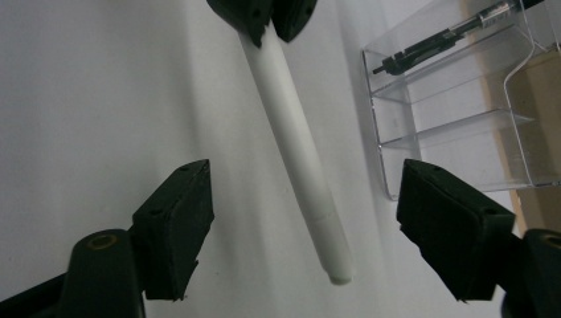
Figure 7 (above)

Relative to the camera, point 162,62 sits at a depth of 13.9 centimeters.
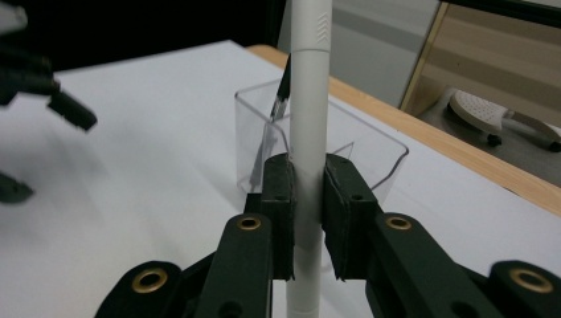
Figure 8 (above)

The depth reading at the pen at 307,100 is 7.9 centimeters.
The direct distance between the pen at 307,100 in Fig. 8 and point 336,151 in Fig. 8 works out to 15.8 centimeters.
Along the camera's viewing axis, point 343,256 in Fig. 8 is 7.5 centimeters out.
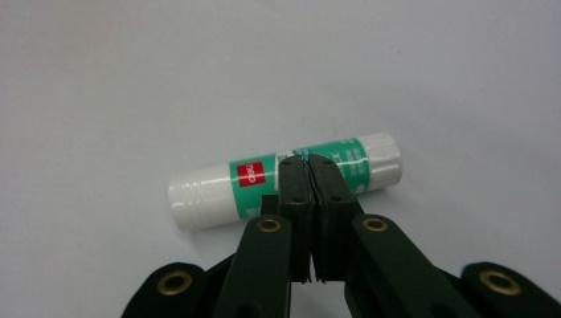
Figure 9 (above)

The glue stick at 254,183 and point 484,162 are 11.9 centimeters apart.
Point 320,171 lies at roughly 8.9 centimeters from the camera.
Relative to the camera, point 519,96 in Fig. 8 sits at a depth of 115.2 centimeters.
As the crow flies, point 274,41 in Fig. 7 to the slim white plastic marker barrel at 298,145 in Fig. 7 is 3.5 centimeters.
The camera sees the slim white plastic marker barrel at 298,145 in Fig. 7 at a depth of 9.9 centimeters.
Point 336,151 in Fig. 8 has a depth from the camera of 23.3 centimeters.
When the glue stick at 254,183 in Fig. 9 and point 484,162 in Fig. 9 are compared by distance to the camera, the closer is the glue stick at 254,183 in Fig. 9.
